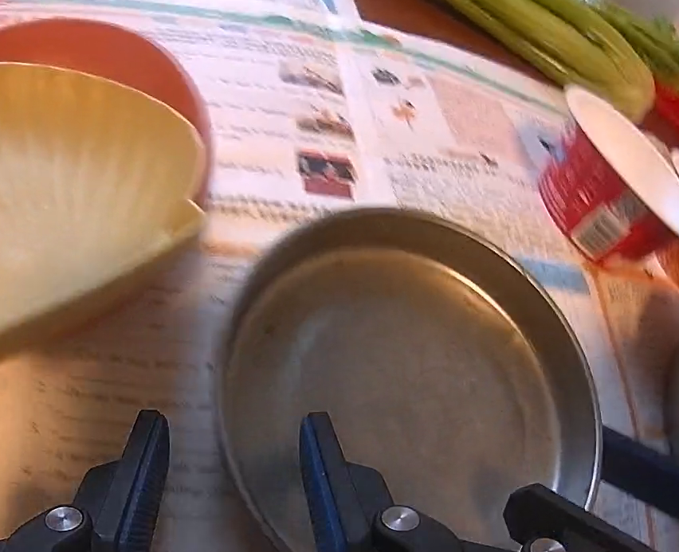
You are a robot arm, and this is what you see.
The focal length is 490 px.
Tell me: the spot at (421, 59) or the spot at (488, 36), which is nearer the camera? That would be the spot at (421, 59).
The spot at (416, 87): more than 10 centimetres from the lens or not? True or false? True.
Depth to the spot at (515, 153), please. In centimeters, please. About 27.3 centimetres.
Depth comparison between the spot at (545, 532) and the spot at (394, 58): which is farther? It's the spot at (394, 58).
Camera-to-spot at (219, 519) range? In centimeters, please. 11.9 centimetres from the camera.
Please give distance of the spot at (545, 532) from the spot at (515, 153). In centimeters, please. That's roughly 21.7 centimetres.
